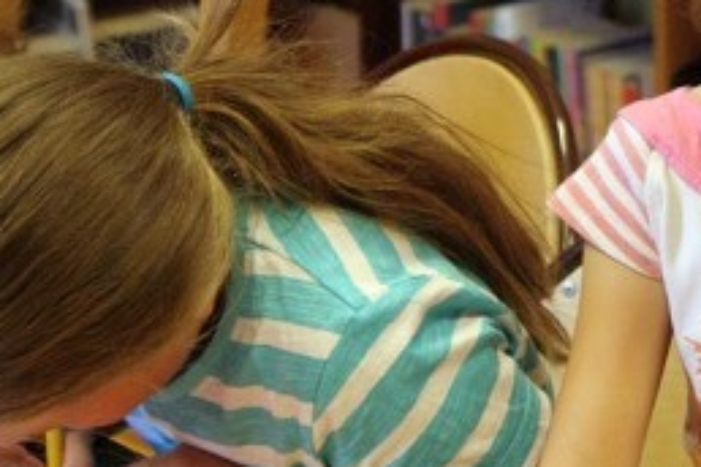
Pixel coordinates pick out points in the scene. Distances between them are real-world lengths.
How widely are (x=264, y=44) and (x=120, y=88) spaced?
222 millimetres

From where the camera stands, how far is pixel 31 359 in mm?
1411

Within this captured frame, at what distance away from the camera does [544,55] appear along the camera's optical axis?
4136 mm

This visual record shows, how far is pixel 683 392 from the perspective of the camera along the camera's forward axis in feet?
5.84

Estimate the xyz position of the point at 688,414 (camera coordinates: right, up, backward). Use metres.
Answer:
(0.19, -0.10, -1.54)

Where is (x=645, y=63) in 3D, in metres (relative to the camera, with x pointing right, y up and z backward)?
(0.44, 0.25, -3.97)

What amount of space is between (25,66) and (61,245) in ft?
0.44

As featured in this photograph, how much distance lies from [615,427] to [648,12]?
2769 millimetres

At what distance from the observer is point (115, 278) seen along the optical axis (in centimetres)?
142

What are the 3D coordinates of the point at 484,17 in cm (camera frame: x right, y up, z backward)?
(21, 34, -422)

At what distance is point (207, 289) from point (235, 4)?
0.29 meters

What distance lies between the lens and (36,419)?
1.45m

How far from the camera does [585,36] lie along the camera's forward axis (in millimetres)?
4105

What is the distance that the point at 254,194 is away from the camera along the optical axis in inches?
62.8

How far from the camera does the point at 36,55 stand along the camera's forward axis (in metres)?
1.53

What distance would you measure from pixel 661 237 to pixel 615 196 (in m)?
0.04

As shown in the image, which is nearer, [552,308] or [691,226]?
[691,226]

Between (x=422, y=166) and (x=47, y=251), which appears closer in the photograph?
(x=47, y=251)

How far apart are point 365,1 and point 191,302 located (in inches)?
115

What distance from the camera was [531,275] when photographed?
170cm
